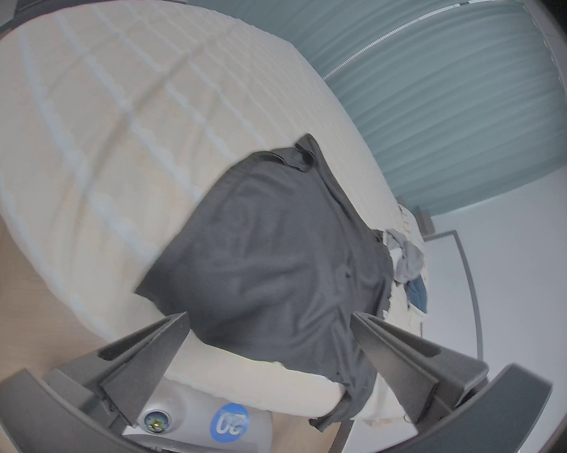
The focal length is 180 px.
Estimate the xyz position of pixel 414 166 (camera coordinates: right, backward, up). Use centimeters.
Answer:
(120.5, -136.5, 54.5)

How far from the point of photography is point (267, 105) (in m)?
0.31

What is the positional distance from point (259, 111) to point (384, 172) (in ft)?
5.31

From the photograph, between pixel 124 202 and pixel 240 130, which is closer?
pixel 124 202

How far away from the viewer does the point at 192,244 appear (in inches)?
5.42

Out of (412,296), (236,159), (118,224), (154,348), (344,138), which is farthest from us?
(412,296)

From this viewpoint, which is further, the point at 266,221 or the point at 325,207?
the point at 325,207

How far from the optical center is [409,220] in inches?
50.10

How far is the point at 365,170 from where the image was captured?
0.76 metres

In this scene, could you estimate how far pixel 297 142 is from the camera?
0.31 m

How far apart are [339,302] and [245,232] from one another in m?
0.21

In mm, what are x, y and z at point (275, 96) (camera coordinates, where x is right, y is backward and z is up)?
(-12, -349, 298)

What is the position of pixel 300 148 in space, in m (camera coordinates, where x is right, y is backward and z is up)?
(0.034, -0.310, 0.145)

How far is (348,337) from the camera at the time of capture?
0.28m

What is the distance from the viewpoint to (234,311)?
14.7cm

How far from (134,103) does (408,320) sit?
115.8 centimetres

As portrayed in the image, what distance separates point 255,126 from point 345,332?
38.0 centimetres

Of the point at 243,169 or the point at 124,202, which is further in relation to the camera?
the point at 243,169

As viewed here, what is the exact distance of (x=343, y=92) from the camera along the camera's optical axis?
3.903 feet

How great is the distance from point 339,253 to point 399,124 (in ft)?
4.97

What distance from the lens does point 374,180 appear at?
0.87m

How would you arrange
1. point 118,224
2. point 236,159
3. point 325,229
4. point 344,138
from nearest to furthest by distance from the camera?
point 118,224
point 236,159
point 325,229
point 344,138

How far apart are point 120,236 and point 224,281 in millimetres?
96
